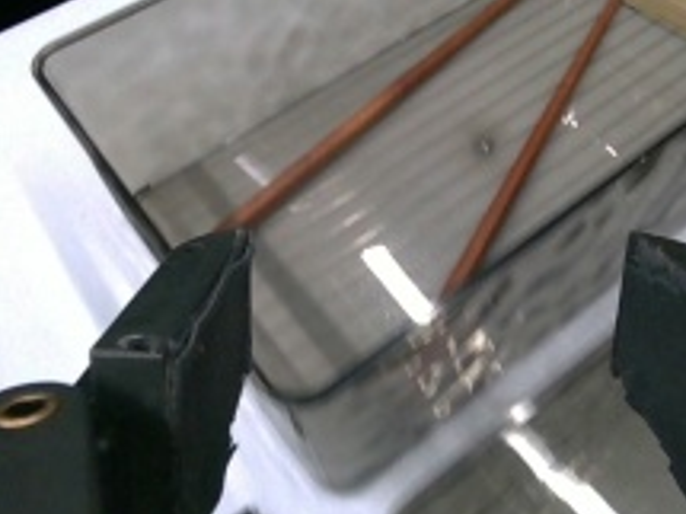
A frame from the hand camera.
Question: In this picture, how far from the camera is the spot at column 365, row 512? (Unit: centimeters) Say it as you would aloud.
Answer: Twenty-one centimetres.

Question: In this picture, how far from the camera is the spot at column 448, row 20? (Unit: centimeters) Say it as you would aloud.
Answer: Thirty-two centimetres.

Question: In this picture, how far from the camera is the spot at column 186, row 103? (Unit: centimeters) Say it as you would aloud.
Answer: Twenty-seven centimetres.

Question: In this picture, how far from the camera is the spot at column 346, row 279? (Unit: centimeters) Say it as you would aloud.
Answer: Twenty-five centimetres.

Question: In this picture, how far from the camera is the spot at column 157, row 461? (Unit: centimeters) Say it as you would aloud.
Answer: Seven centimetres.

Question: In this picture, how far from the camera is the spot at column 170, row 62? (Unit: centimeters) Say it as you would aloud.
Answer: Twenty-six centimetres.

